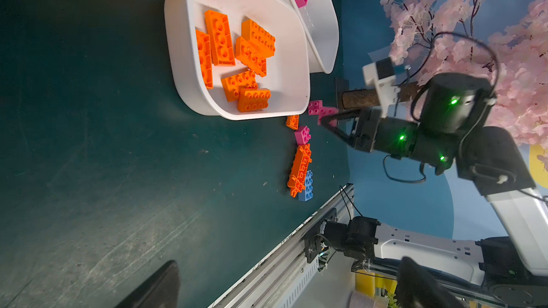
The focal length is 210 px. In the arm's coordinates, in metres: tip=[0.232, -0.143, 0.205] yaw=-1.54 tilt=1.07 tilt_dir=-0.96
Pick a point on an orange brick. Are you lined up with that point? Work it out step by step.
Orange brick: pixel (217, 21)
Going straight down, the gripper lands at: (111, 208)
Gap right in the image ≈ 0.101 m
Gap up in the image ≈ 0.209 m
Image right, in the arm's axes = (cos(yaw), sin(yaw)) = (cos(-1.54), sin(-1.54)) = (0.031, -1.000)
Image up, in the arm's axes = (-sin(yaw), cos(yaw)) = (1.000, 0.031)
Move = gap right × image right + gap up × image up = 0.101 × (0.031, -1.000) + 0.209 × (1.000, 0.031) = (0.212, -0.095) m
Target = tip + move = (0.232, -0.143) + (0.212, -0.095) = (0.444, -0.238) m
Length of the move = √(0.212² + (-0.095)²) = 0.232 m
Lined up (within 0.02 m)? 0.232 ≥ 0.02, so no
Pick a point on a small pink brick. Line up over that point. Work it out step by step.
Small pink brick: pixel (302, 134)
Going straight down, the gripper lands at: (111, 208)
Gap right in the image ≈ 0.331 m
Gap up in the image ≈ 0.083 m
Image right, in the arm's axes = (cos(yaw), sin(yaw)) = (cos(-1.54), sin(-1.54)) = (0.031, -1.000)
Image up, in the arm's axes = (-sin(yaw), cos(yaw)) = (1.000, 0.031)
Move = gap right × image right + gap up × image up = 0.331 × (0.031, -1.000) + 0.083 × (1.000, 0.031) = (0.093, -0.328) m
Target = tip + move = (0.232, -0.143) + (0.093, -0.328) = (0.325, -0.471) m
Length of the move = √(0.093² + (-0.328)²) = 0.341 m
Already lined up (within 0.02 m)? 0.341 ≥ 0.02, so no
